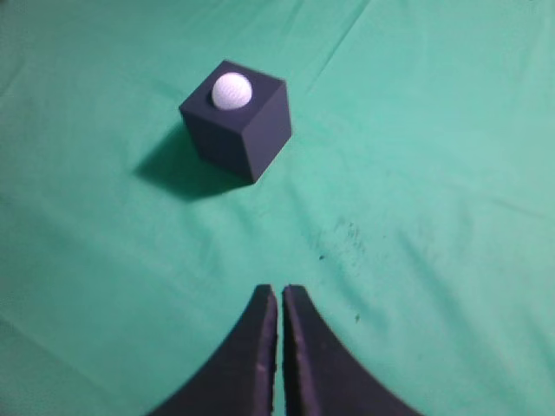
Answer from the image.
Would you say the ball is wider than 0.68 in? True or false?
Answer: True.
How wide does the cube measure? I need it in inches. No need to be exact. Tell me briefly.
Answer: 5 in or so.
